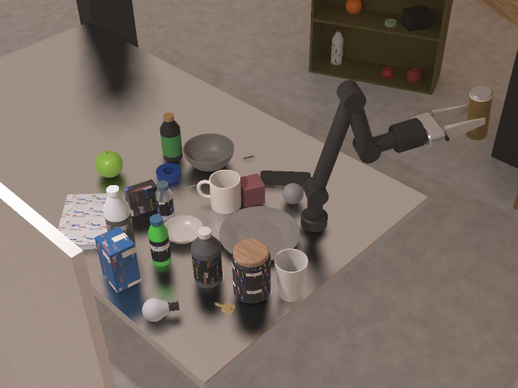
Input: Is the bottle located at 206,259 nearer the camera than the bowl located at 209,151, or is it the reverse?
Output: the bottle
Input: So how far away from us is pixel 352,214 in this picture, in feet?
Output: Estimated at 6.0 feet.
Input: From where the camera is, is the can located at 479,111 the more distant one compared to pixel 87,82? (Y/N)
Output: N
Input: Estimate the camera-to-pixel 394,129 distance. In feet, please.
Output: 5.4 feet from the camera.
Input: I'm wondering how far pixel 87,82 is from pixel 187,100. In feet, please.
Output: Estimated: 1.2 feet.
